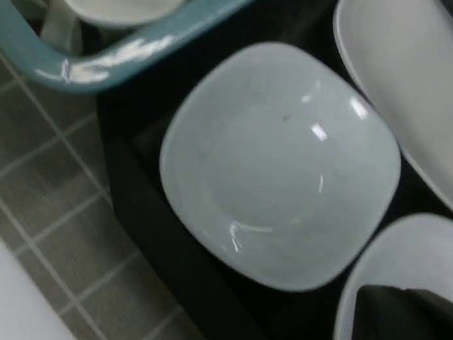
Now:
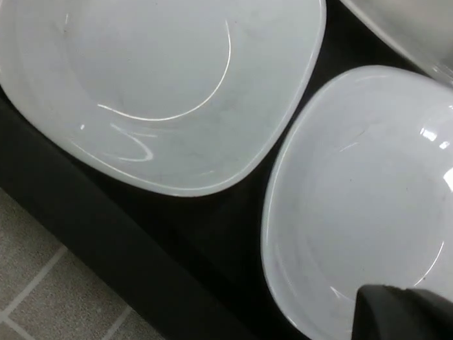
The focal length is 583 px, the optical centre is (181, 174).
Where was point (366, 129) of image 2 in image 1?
[417, 260]
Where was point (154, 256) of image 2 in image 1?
[249, 332]
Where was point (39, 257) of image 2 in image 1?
[155, 320]
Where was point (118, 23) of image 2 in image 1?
[240, 151]
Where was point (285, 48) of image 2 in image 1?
[363, 188]
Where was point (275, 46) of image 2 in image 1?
[355, 185]
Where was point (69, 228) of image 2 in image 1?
[190, 300]
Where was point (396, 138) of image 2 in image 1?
[439, 271]
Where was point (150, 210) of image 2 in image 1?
[244, 297]
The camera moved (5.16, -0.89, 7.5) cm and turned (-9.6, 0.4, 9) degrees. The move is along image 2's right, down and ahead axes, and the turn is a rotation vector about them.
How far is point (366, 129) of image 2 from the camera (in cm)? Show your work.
Match in image 1: (417, 260)
Lens distortion: small
Without the rotation = (417, 260) rotated by (9.6, -0.4, -9) degrees = (414, 125)
Disparity in x = 414 - 366 = 48 px
Pixels from centre = 414 - 181 = 233 px
Depth = (focal length · move right - pixels from centre · move ahead) / disparity = (583 · 5.16 - 233 · 7.5) / 48 = (3008.28 - 1747.5) / 48 = 1260.78 / 48 = 26.3 cm
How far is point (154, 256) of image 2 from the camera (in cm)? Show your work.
Match in image 1: (249, 332)
Lens distortion: small
Without the rotation = (249, 332) rotated by (9.6, -0.4, -9) degrees = (259, 219)
Disparity in x = 259 - 154 = 105 px
Pixels from centre = 259 - 181 = 78 px
Depth = (focal length · move right - pixels from centre · move ahead) / disparity = (583 · 5.16 - 78 · 7.5) / 105 = (3008.28 - 585) / 105 = 2423.28 / 105 = 23.1 cm
